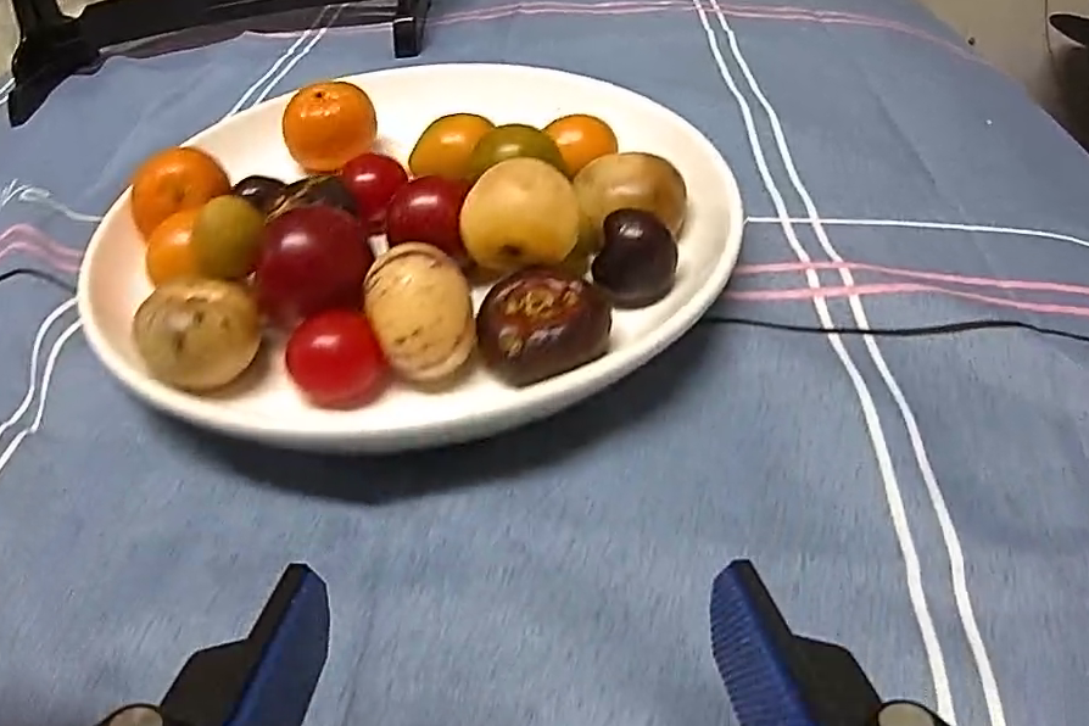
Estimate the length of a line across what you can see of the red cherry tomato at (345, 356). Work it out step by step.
Physical size ≈ 2.9 cm
Endpoints: (292, 381), (378, 342)
Size in the image = √((378 − 292)² + (381 − 342)²) = 94 px
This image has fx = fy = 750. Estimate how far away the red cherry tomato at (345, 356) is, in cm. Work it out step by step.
Distance from the camera = focal length × physical size / size in the image = 750 × 2.9 / 94 = 23.1 cm
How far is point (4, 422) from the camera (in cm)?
23.8
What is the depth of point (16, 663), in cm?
16.8
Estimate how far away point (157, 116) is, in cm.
42.5
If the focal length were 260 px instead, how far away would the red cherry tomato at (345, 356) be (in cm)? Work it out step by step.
Distance from the camera = focal length × physical size / size in the image = 260 × 2.9 / 94 = 8.0 cm
